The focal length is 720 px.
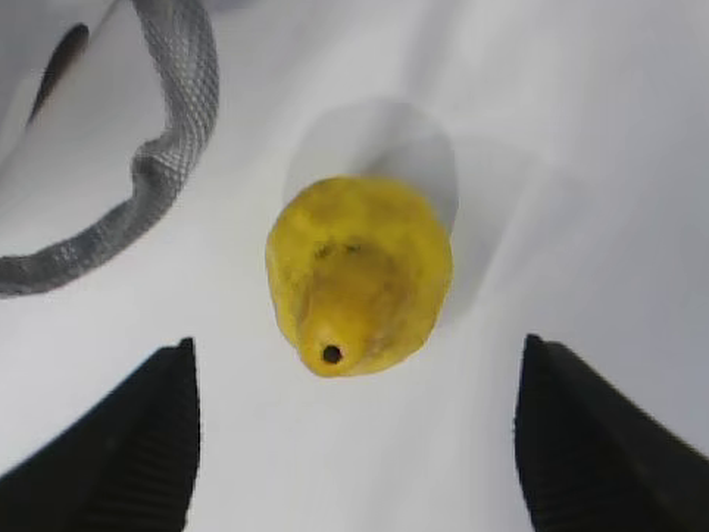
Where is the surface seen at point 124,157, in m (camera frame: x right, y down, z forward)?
(-0.095, -0.045, 0.298)

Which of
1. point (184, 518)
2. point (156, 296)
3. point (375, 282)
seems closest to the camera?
point (184, 518)

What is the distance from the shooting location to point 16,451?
31.0 centimetres

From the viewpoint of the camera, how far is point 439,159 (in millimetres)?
292

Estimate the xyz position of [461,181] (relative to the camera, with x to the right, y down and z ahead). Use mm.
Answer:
(44, -35, 292)

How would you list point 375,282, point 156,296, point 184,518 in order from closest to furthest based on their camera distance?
point 184,518
point 375,282
point 156,296

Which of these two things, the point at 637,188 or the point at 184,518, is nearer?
the point at 184,518

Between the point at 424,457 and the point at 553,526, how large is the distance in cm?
20.1

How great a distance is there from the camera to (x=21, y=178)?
30.0 cm

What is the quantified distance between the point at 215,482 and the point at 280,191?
0.407 feet

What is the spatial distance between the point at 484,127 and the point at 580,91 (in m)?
0.041

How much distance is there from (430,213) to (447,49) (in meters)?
0.076

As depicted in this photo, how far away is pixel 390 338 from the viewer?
0.230 m

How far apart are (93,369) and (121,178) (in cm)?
8.0

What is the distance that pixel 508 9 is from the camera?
288 millimetres

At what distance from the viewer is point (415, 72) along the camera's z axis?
0.954 ft

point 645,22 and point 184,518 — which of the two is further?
point 645,22

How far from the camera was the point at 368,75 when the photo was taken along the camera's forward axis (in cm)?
29.2

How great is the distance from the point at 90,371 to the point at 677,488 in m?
0.269

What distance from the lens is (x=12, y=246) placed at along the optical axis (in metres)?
0.302

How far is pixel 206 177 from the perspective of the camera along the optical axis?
0.974ft

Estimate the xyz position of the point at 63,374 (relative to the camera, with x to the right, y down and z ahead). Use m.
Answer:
(-0.121, 0.045, 0.305)
